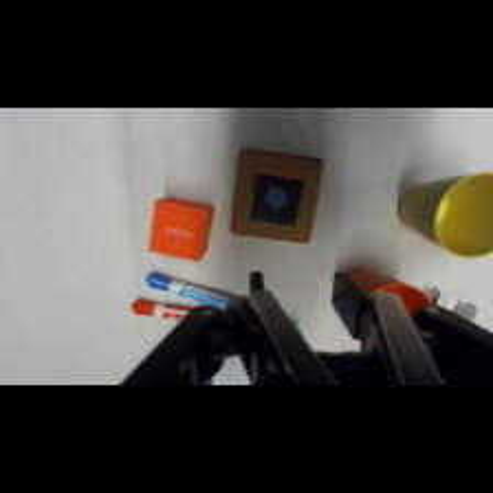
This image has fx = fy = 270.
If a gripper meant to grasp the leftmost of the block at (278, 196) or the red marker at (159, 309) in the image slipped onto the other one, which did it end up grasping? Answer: the block
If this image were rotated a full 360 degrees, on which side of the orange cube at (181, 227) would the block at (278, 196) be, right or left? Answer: right
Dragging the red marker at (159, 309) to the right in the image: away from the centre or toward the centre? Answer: toward the centre
